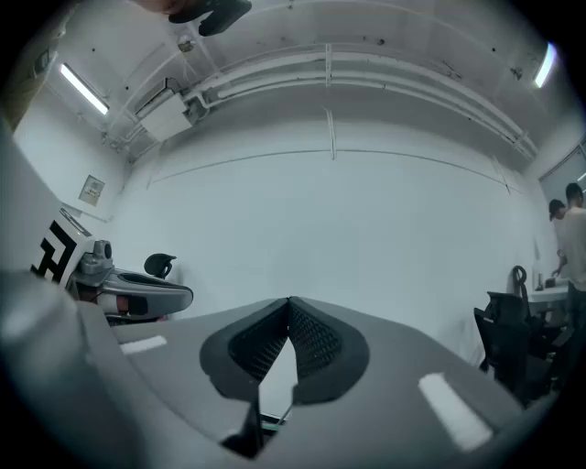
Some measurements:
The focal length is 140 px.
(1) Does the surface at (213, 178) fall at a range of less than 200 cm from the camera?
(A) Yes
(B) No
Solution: A
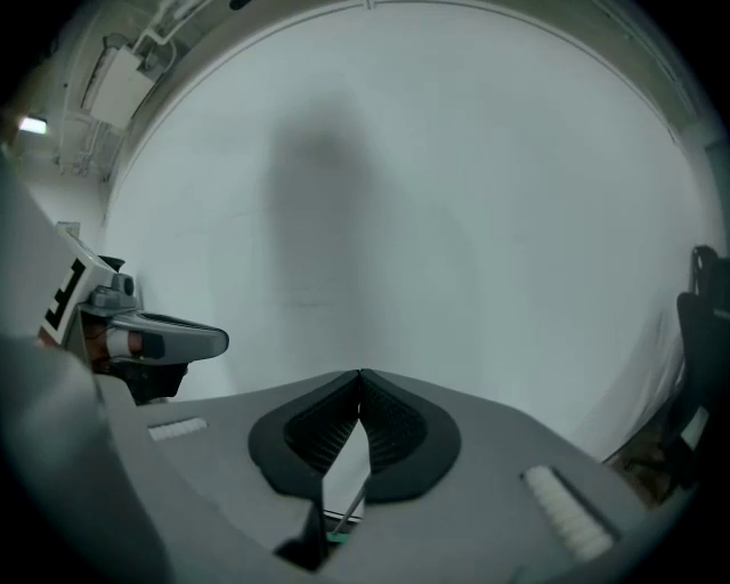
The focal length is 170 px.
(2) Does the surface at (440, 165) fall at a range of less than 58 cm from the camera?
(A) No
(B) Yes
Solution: B
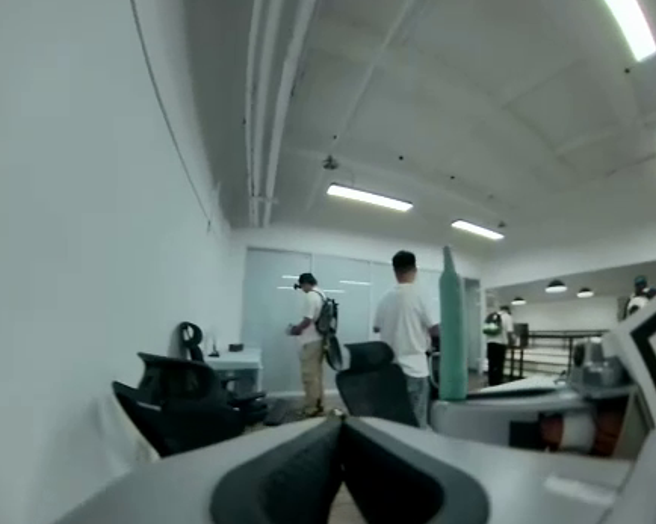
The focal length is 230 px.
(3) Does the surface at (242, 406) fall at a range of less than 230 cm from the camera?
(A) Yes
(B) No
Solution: A
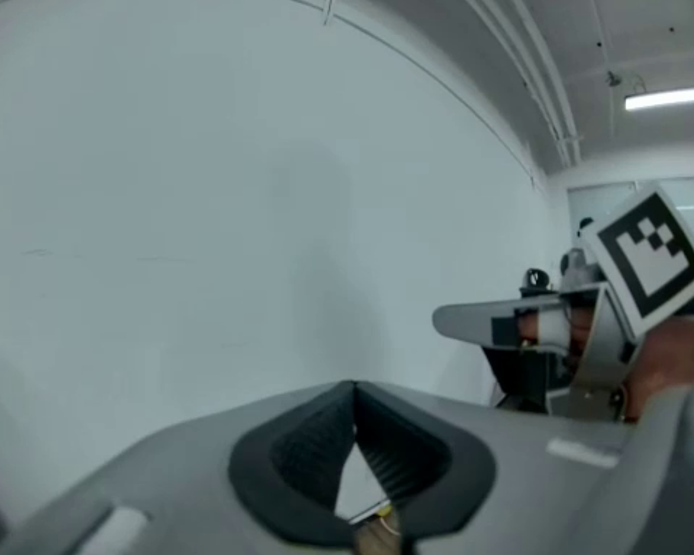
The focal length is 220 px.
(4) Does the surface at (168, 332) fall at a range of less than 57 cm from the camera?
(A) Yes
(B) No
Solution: A
